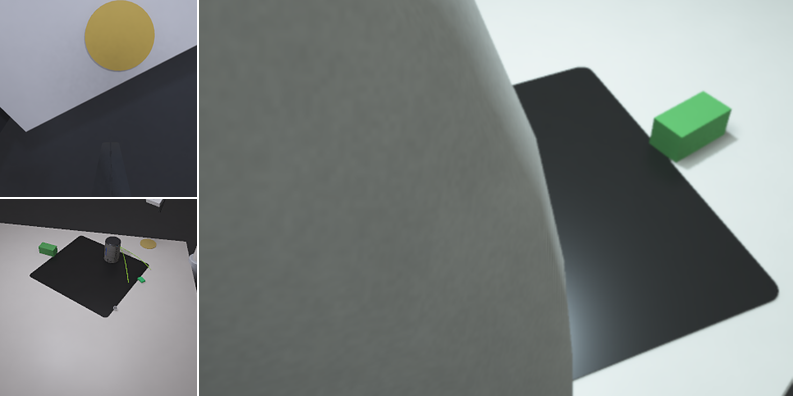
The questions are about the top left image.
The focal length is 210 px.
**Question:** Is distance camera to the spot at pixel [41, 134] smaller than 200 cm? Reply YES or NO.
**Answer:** YES

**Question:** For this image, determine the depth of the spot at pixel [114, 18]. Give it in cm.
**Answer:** 25.5 cm

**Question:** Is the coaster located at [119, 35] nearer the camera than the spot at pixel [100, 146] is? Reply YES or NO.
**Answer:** YES

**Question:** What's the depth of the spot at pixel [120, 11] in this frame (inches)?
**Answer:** 9.9 in

